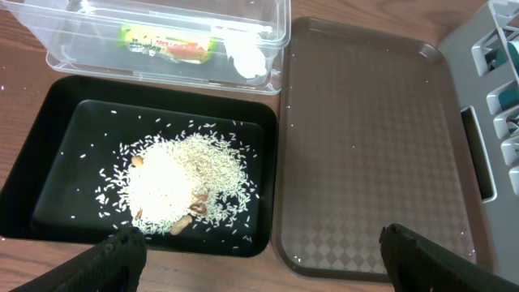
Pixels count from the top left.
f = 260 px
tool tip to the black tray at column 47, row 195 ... 31.3cm
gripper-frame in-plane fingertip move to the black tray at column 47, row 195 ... left by 24.1cm / down by 10.7cm
